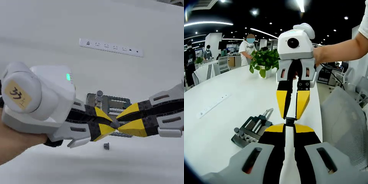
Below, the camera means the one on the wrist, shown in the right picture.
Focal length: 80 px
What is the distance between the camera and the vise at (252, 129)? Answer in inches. roughly 10 in
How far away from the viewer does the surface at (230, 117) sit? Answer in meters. roughly 0.34 m
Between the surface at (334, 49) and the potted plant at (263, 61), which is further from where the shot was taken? the potted plant at (263, 61)
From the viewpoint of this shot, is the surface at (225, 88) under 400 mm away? no
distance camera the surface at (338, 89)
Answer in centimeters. roughly 34 cm
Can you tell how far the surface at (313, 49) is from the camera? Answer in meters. roughly 0.14 m
